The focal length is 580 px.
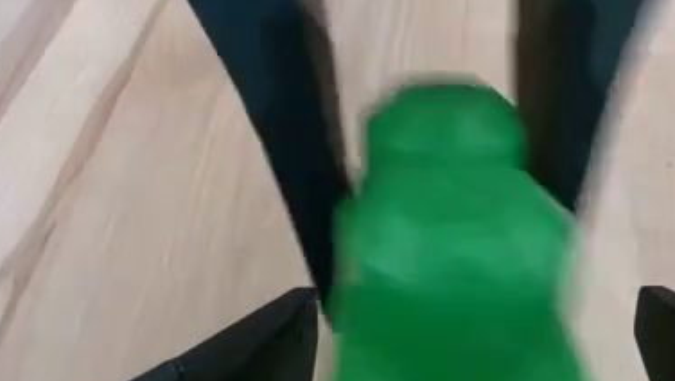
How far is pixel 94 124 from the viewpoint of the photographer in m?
0.28

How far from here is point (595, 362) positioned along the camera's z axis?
7.64 inches

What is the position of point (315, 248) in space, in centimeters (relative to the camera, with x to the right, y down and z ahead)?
(-0.3, 1.0, 9.6)

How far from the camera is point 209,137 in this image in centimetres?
26.8

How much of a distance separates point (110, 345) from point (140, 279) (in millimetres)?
26

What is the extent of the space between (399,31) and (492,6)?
5.5 cm

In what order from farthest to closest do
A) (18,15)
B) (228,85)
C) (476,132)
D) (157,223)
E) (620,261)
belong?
(18,15) > (228,85) > (157,223) > (620,261) > (476,132)

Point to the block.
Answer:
(455,306)

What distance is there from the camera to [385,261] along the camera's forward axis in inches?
2.62

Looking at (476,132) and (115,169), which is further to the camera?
(115,169)

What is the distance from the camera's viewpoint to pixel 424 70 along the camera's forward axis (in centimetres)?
28.2

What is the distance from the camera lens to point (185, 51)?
0.988ft

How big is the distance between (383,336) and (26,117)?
26.3 centimetres

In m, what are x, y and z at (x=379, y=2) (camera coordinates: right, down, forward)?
(0.024, -0.100, 0.313)

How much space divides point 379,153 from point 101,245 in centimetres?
18.5

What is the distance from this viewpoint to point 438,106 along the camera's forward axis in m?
0.09

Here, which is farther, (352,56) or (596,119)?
(352,56)

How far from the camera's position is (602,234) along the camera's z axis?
0.22 m
